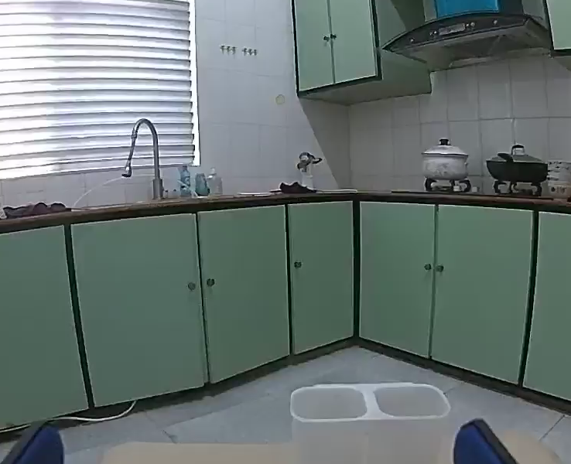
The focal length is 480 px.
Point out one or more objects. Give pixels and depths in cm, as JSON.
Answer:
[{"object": "white two-compartment utensil holder", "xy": [370, 449], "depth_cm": 40.0}, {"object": "faucet", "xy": [158, 188], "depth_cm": 211.9}]

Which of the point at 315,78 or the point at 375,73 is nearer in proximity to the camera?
the point at 375,73

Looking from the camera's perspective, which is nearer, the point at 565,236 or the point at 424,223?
the point at 565,236

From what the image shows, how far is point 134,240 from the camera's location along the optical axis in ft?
5.321

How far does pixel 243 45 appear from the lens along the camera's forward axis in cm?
251.5

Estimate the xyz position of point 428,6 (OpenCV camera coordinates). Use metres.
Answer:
(0.821, -1.314, 2.441)

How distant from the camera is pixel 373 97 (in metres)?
2.754

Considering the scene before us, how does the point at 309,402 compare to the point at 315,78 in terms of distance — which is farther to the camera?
the point at 315,78

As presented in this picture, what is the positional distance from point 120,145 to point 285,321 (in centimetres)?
112.6

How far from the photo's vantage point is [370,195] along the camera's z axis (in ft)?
7.357

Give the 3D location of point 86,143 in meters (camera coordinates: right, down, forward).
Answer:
(-0.901, -0.426, 2.027)

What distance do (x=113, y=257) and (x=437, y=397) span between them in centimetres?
137.4

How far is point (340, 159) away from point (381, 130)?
33.2 centimetres

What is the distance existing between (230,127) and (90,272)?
124.1 centimetres

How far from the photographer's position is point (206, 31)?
7.791 ft

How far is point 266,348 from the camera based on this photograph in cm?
200.6

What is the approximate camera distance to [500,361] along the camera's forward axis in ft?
5.646

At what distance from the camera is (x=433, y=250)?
6.477 feet
